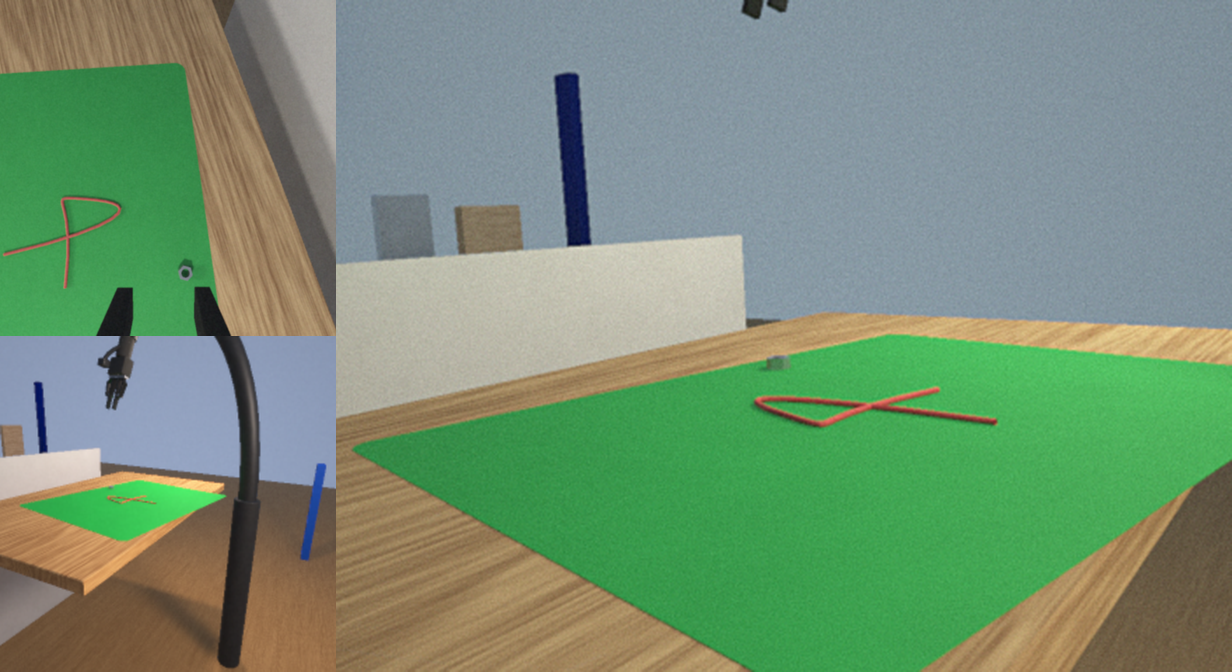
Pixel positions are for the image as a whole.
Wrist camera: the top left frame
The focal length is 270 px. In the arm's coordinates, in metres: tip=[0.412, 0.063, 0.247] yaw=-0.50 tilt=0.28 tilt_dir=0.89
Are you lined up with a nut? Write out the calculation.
Nut: pixel (189, 274)
Going straight down, the gripper lands at: (153, 247)
Offset right in the picture: about 0.054 m
Offset up in the picture: about -0.039 m
Picture right, in the arm's axes = (cos(yaw), sin(yaw)) = (cos(-0.50), sin(-0.50)) = (0.878, -0.479)
Picture up, in the arm's axes = (-sin(yaw), cos(yaw)) = (0.479, 0.878)
Move = offset right * picture right + offset up * picture up = 0.054 * (0.878, -0.479) + (-0.039) * (0.479, 0.878) = (0.029, -0.060) m
Goal = tip + move = (0.412, 0.063) + (0.029, -0.060) = (0.441, 0.003) m
Distance to move = sqrt(0.029^2 + (-0.060)^2) = 0.067 m
Lined up (within 0.02 m)? 0.067 >= 0.02, so no
